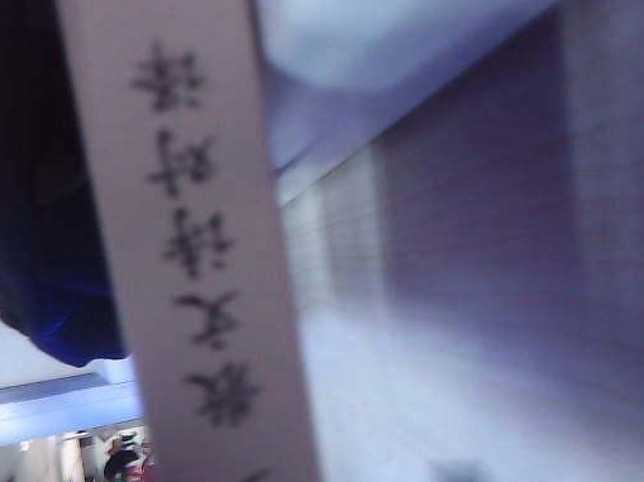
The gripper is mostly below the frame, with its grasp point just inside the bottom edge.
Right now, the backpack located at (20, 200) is 26 cm from the gripper tips.
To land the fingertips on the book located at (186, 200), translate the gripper 1 cm left, 6 cm up and 2 cm back.
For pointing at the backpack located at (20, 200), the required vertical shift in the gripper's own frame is down.
